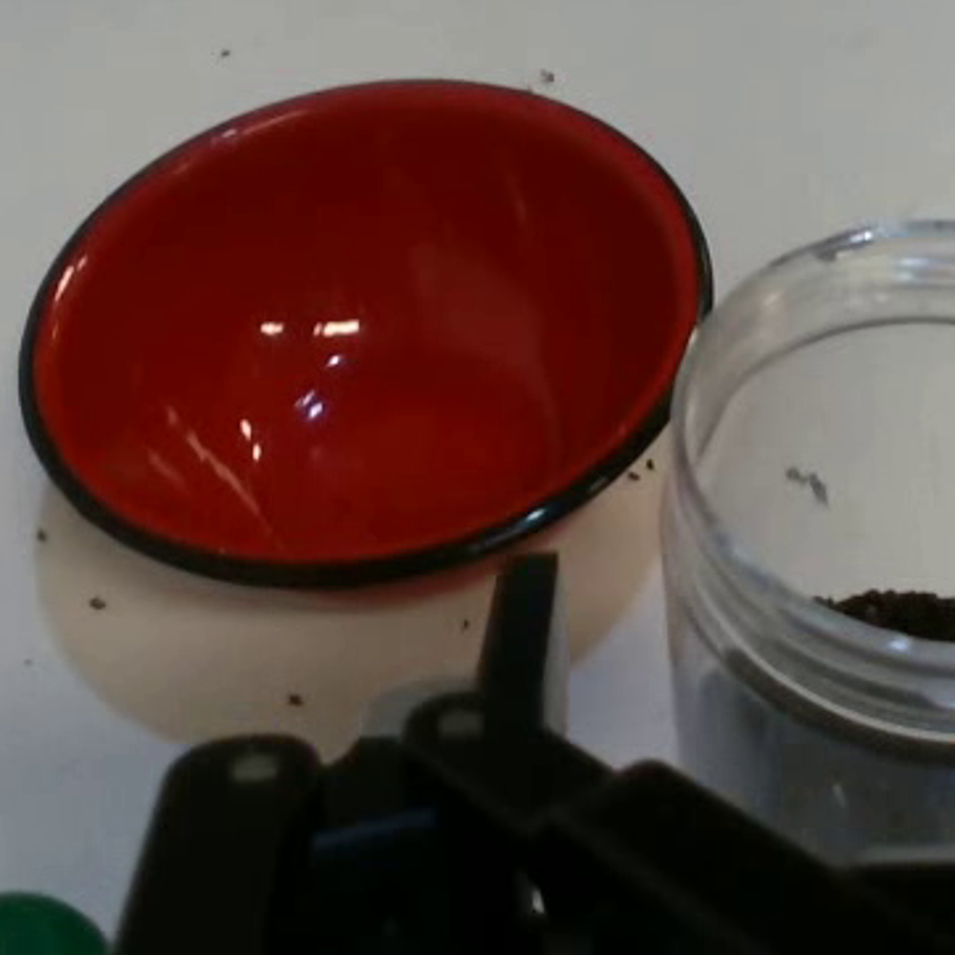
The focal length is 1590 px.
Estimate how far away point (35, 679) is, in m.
0.367
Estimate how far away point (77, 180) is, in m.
0.485
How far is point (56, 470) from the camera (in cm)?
33.0
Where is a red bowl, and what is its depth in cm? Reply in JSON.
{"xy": [368, 333], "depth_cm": 42.0}
